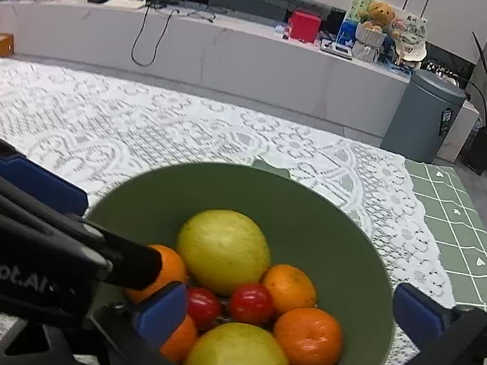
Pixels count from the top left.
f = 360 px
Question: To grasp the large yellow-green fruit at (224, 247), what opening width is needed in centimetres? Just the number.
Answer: 5.8

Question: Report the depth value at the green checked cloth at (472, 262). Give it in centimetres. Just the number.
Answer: 40.0

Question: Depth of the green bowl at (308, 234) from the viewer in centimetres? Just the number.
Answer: 27.5

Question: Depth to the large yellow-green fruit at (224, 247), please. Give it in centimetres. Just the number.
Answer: 23.8

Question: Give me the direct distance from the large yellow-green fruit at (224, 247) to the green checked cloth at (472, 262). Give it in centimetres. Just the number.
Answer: 31.8

